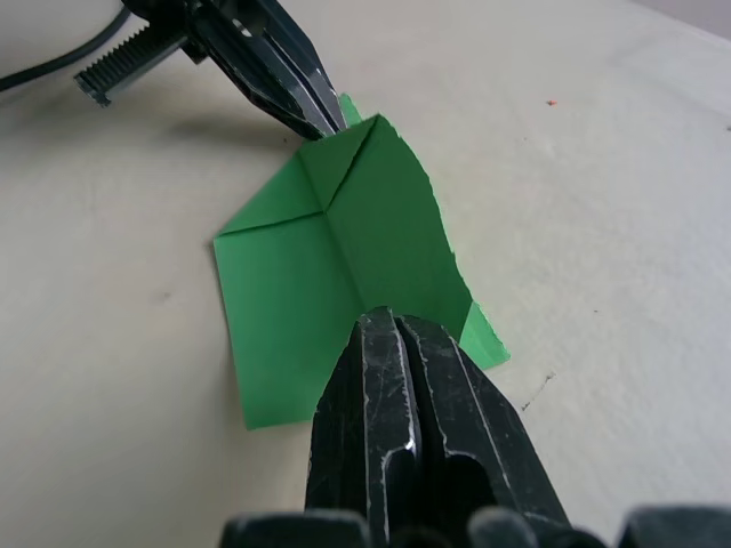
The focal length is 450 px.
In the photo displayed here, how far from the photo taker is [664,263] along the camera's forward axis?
0.478ft

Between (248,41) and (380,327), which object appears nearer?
(380,327)

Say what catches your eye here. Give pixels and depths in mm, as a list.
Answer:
- paper [330,274]: 150 mm

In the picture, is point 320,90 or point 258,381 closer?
point 258,381

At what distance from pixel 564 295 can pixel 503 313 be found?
0.070 feet

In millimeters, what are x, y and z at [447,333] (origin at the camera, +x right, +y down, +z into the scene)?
(15, 11, 83)

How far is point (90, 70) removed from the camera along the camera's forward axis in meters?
0.17

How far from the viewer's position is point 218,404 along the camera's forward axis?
0.414 ft

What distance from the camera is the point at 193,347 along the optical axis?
0.453 ft

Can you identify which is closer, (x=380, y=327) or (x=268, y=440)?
(x=380, y=327)

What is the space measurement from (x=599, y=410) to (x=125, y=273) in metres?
0.16

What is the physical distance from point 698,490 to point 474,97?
17.1 cm

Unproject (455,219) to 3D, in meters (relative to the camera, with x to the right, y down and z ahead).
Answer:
(0.032, -0.019, 0.163)

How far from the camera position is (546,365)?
0.13 metres

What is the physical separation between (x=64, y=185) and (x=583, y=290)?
0.687 feet

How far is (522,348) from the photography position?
131 millimetres

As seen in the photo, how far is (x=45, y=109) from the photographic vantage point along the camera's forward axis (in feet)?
0.74

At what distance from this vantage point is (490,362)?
12.9cm
